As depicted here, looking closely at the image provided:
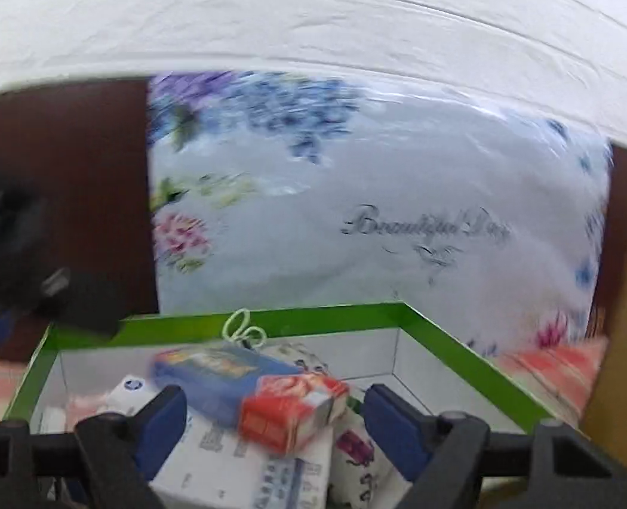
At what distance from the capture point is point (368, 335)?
353mm

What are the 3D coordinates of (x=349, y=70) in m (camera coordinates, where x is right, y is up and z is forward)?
(0.033, 0.161, 0.365)

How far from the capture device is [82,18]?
0.992 feet

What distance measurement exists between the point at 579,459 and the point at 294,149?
308 millimetres

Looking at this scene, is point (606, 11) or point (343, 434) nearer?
point (343, 434)

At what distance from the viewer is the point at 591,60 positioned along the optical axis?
0.416 metres

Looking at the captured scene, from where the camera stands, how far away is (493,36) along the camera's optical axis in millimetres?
385

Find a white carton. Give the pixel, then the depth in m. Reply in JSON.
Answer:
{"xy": [234, 471], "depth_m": 0.167}

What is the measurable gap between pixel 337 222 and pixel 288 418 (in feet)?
0.703

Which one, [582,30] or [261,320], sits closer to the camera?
[261,320]

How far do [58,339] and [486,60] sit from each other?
0.447 meters

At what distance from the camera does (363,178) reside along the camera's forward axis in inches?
14.27

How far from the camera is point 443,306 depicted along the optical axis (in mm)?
406

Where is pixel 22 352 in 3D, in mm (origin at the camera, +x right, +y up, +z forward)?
(-262, -85, 334)

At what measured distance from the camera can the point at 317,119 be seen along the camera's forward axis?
0.344 metres

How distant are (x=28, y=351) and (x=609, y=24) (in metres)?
0.738

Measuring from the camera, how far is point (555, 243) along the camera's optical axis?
424 millimetres

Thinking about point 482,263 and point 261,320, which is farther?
point 482,263
